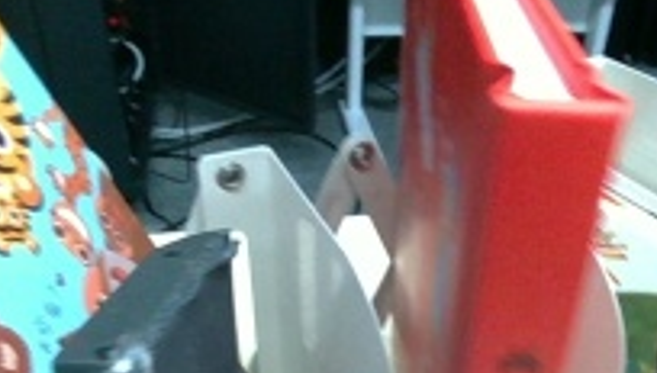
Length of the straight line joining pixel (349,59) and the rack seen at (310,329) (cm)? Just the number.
170
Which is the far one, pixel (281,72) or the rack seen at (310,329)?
pixel (281,72)
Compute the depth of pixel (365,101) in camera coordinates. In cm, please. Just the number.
212
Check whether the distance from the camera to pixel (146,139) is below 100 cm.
nope
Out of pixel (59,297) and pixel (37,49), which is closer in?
pixel (59,297)
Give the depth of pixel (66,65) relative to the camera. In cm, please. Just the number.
142
